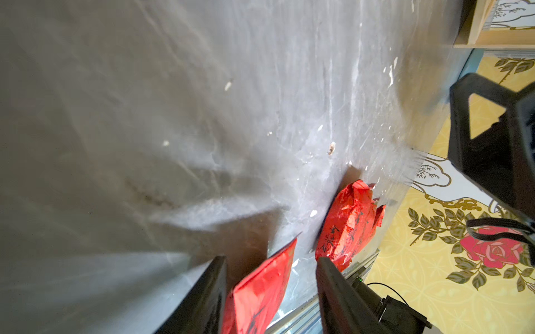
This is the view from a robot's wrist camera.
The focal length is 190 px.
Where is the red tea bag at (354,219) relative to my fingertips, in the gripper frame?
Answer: 83 millimeters to the right, 41 millimeters down, 76 millimeters forward
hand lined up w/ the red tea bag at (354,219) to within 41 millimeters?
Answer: No
